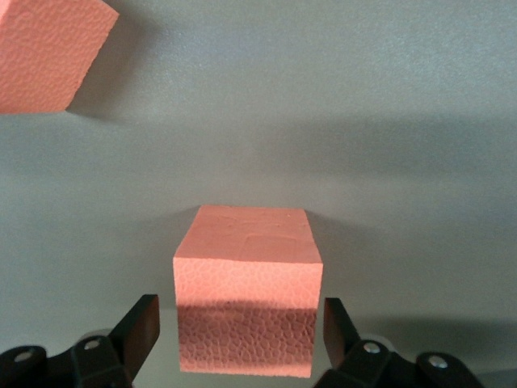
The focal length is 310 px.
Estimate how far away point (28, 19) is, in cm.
10.9
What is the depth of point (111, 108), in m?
0.17
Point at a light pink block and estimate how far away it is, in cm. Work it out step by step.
Position in the image: (248, 266)
Endpoints: (176, 287), (319, 293)
Span in the image = √((319 − 176)² + (293 − 287)²) = 143 px
True span ≈ 5.8 cm
Distance = focal length × true span ÷ span in the image = 310 × 5.8 ÷ 143 = 12.6 cm
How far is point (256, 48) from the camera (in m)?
0.15
